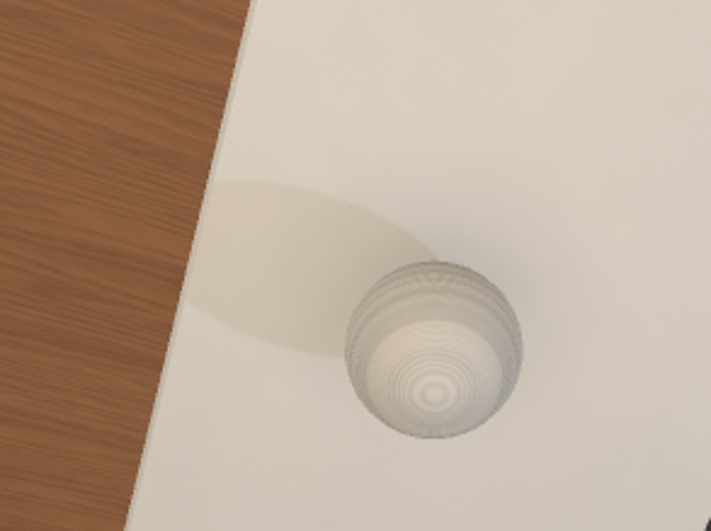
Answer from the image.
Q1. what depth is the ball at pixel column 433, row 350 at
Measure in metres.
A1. roughly 0.271 metres

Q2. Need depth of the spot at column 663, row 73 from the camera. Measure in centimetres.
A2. roughly 28.8 centimetres

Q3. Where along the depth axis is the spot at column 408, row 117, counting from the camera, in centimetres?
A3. roughly 30.0 centimetres

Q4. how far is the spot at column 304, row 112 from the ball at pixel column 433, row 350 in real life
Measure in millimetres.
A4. roughly 87 millimetres

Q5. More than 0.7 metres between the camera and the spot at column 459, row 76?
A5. nope

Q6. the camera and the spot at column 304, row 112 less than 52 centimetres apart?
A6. yep

